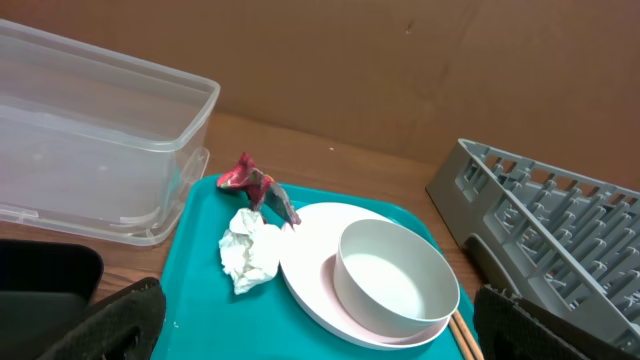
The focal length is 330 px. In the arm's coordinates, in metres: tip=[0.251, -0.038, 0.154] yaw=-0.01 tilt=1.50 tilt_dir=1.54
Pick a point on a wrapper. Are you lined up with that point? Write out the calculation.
Wrapper: pixel (255, 185)
Spot straight below the gripper: below the image
Gap right in the image ≈ -0.032 m
Gap up in the image ≈ 0.210 m
Image right, in the arm's axes = (cos(yaw), sin(yaw)) = (cos(-0.01), sin(-0.01)) = (1.000, -0.010)
Image up, in the arm's axes = (-sin(yaw), cos(yaw)) = (0.010, 1.000)
Move = gap right · image right + gap up · image up = -0.032 · (1.000, -0.010) + 0.210 · (0.010, 1.000) = (-0.030, 0.210) m
New position = tip + move = (0.251, -0.038) + (-0.030, 0.210) = (0.221, 0.172) m
Distance to move = √((-0.030)² + 0.210²) = 0.212 m
Lined up (within 0.02 m)? 0.212 ≥ 0.02, so no
